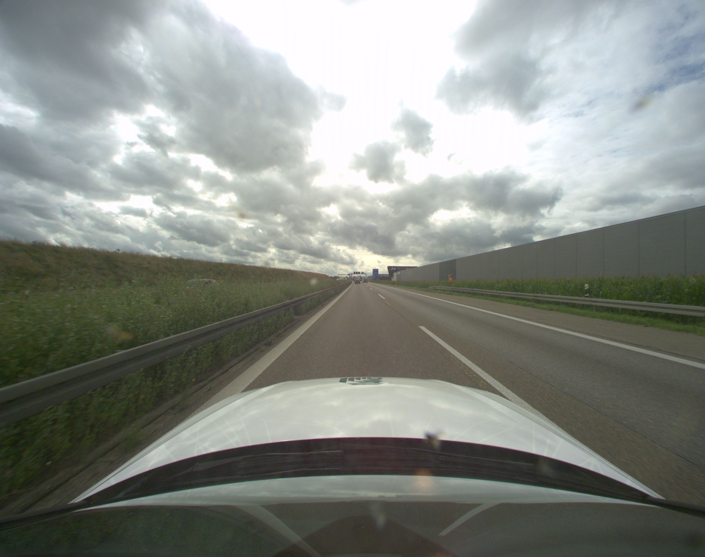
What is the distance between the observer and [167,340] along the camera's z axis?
364 cm

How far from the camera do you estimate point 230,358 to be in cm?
510

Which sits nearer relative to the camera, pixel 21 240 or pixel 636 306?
pixel 636 306

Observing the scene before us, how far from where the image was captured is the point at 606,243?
60844 millimetres

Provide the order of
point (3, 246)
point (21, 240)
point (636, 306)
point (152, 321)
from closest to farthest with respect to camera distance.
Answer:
1. point (152, 321)
2. point (636, 306)
3. point (3, 246)
4. point (21, 240)

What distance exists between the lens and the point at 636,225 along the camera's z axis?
54.4 meters

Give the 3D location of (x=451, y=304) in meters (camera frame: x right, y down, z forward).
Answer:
(5.42, 1.58, 15.12)

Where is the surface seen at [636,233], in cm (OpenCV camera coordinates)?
(5727, -881, 5409)

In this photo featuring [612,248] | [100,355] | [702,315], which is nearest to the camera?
[100,355]

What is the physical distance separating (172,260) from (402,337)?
140ft

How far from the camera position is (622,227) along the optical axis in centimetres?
5728

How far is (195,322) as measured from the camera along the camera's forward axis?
4.34 metres

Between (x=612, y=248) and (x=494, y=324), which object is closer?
(x=494, y=324)

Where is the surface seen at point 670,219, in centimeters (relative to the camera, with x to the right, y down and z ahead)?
(5747, -1033, 4844)

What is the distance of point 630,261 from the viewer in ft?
181

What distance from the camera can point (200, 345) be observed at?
4.25 meters

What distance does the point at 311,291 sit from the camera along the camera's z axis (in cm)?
1494

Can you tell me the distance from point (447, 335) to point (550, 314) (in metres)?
7.38

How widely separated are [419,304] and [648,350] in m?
10.2

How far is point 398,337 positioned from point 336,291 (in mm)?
22160

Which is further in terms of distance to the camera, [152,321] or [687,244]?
[687,244]

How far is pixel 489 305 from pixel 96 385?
16.3 m

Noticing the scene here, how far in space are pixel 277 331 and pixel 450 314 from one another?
23.0 ft
